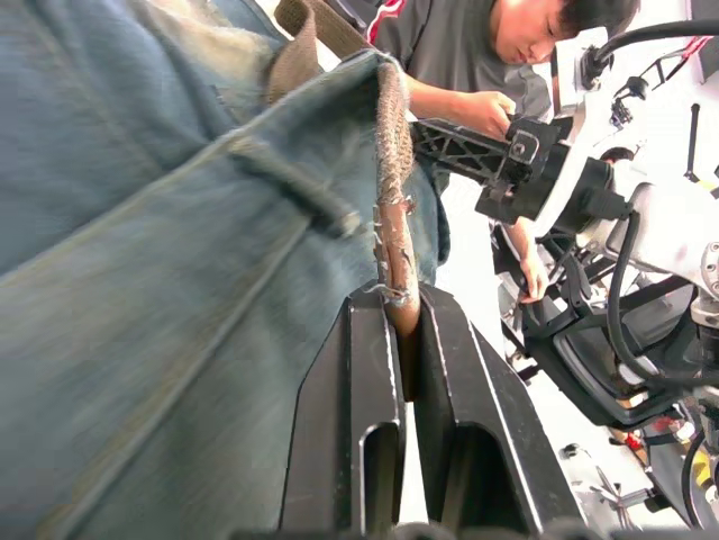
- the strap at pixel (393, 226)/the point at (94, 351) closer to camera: strap at pixel (393, 226)
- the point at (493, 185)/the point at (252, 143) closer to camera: point at (252, 143)
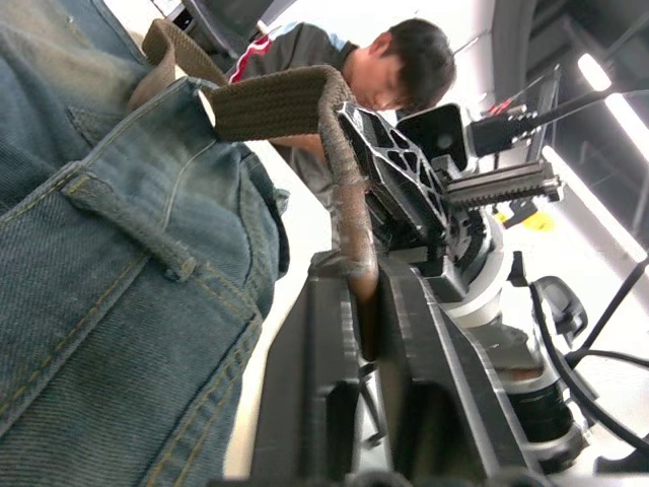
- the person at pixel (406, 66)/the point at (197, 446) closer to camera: point at (197, 446)
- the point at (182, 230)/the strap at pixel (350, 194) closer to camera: strap at pixel (350, 194)
